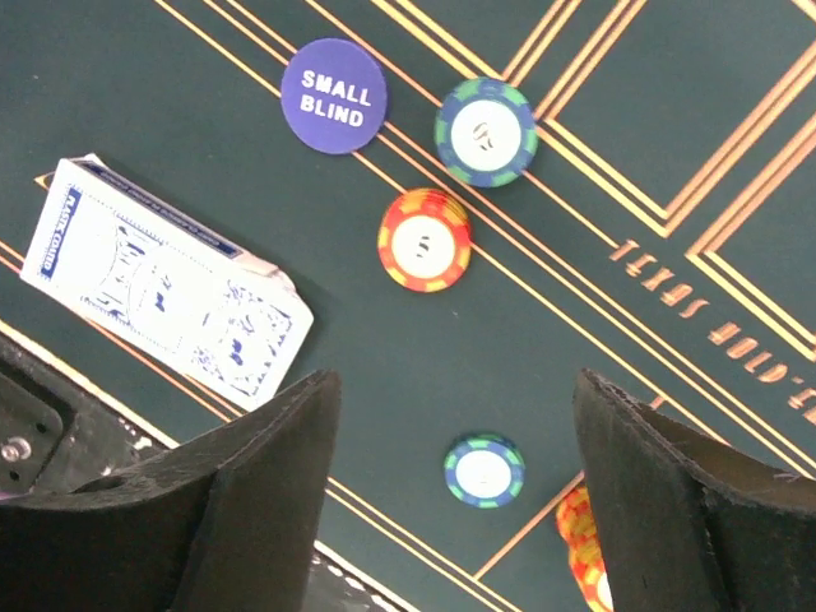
Question: What is the length of the blue-backed card deck at its widest or tallest, whichever is longer? I need it in cm. Roughly is fine. Return JSON.
Answer: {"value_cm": 14}

Question: Tell me the distance from the camera to the blue-backed card deck. I need it in cm. Roughly is fine. Return JSON.
Answer: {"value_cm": 26}

Question: Find the real distance, not the image one, between the blue-backed card deck located at x=168, y=281 and the single teal chip located at x=485, y=471. I need it in cm. Roughly is fine. Return JSON.
Answer: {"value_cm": 18}

Question: Let me know the depth of the single teal chip. I need it in cm. Roughly is fine. Return JSON.
Answer: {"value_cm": 28}

